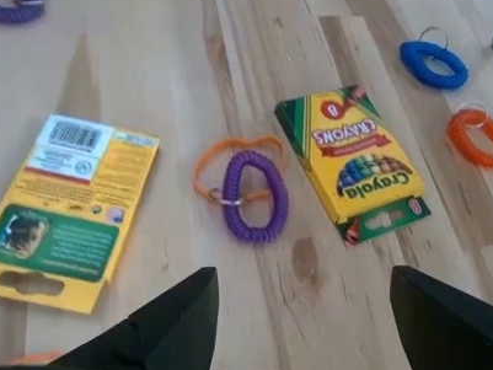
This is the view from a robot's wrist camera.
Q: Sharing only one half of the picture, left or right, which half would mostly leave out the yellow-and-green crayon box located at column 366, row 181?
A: Left
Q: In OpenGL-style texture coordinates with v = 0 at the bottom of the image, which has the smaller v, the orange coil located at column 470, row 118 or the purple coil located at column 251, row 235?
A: The purple coil
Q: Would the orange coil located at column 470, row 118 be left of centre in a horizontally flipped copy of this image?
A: Yes
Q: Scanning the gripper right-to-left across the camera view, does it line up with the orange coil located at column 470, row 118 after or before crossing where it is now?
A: Before
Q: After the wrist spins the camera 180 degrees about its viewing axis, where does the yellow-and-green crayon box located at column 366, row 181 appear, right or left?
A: Left
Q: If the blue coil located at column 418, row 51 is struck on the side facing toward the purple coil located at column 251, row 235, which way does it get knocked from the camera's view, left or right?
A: Right
